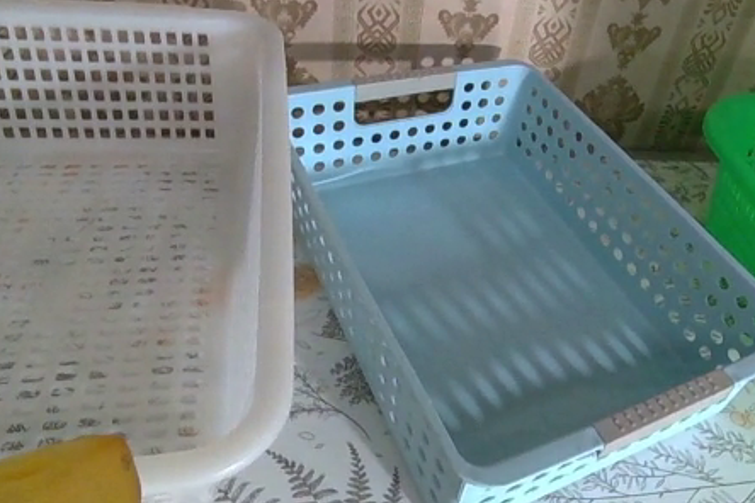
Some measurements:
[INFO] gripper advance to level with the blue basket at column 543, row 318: 291mm.
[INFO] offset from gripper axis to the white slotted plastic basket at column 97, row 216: Left 238mm, down 115mm.
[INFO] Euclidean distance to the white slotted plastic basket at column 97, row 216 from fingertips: 417mm.
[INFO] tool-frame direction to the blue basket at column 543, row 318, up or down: Down.
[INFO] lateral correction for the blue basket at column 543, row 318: Right.
